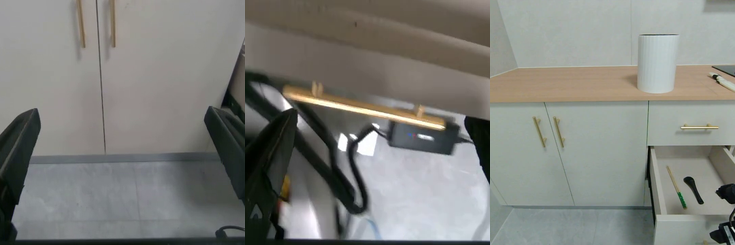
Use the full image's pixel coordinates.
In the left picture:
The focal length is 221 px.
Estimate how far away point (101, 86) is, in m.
0.72
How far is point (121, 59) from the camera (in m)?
0.65
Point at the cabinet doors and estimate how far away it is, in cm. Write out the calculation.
Position in the image: (163, 68)
Edges: (101, 76), (230, 76)
Span in the image = 230 - 101 = 129 px
Real span ≈ 40.5 cm
Depth = focal length · real span / span in the image = 221 · 40.5 / 129 = 69.4 cm
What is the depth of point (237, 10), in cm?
55.9
